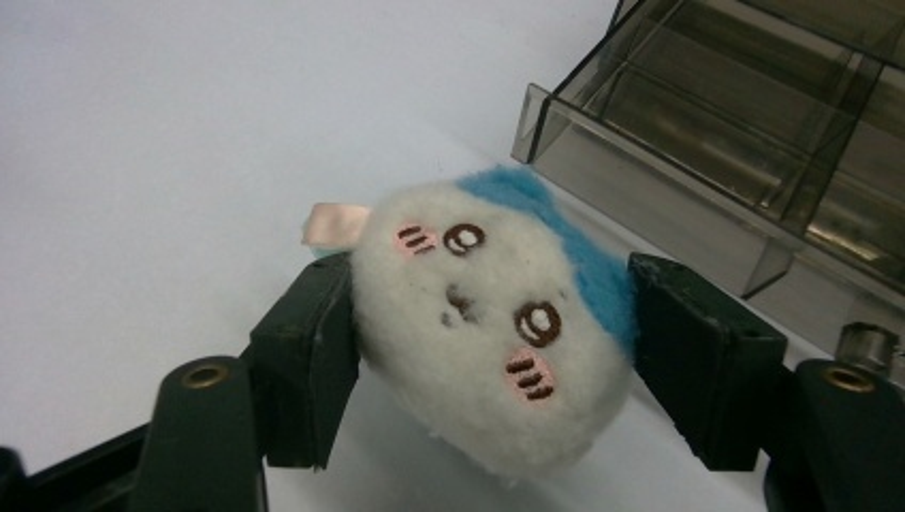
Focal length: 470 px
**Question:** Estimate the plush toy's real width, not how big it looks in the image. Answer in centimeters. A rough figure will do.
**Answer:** ~4 centimeters

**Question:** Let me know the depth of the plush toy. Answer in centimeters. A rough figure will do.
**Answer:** ~7 centimeters

